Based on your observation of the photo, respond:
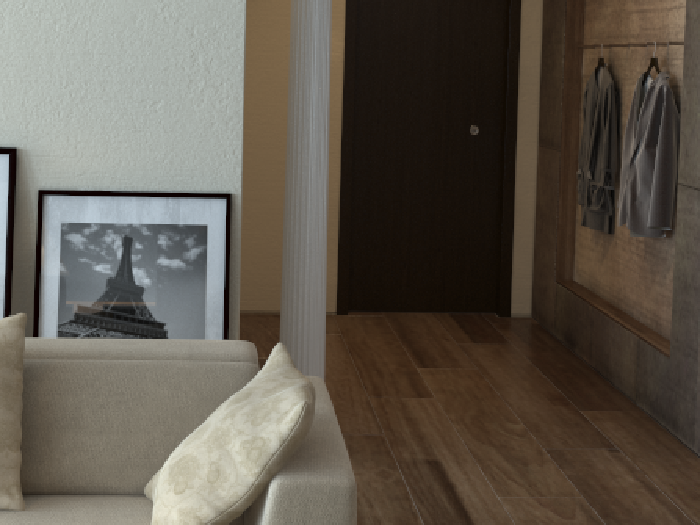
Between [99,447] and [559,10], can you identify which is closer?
[99,447]

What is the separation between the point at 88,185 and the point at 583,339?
3053 mm

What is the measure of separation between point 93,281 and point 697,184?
235 cm

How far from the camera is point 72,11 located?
496 cm

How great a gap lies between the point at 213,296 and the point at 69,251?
55 cm

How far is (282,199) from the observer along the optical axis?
26.4ft

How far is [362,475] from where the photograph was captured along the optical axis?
199 inches

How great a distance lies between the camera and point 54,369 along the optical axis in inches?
141

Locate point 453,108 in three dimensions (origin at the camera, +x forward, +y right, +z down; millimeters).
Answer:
(8169, 611, -907)

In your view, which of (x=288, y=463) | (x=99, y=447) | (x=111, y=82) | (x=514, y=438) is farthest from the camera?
(x=514, y=438)

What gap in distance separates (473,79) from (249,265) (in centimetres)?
171

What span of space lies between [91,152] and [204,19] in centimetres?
64

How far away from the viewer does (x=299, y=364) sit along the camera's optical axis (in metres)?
5.64

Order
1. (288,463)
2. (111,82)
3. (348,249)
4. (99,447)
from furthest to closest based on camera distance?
(348,249) > (111,82) > (99,447) > (288,463)

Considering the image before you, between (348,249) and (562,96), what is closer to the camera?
(562,96)

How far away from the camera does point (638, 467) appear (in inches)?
207

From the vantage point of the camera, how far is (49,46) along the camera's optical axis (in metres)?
4.97

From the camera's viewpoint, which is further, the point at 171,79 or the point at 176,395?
the point at 171,79

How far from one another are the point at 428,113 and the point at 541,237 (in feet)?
3.21

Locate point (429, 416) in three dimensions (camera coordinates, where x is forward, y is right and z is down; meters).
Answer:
(5.93, 0.34, 0.64)

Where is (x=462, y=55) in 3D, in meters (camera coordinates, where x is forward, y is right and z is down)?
(8.12, 0.66, -1.22)

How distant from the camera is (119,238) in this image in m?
5.05

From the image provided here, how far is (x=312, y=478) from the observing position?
9.92ft
